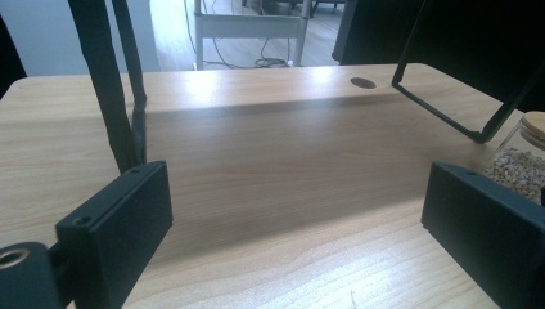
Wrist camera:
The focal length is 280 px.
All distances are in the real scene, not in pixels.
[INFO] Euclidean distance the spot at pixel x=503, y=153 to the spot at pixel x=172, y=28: 315 cm.
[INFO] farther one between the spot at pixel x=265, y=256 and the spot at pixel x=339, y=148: The spot at pixel x=339, y=148.
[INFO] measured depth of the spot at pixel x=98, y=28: 14 cm.
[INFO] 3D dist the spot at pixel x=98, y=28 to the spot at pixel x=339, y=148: 26 cm.
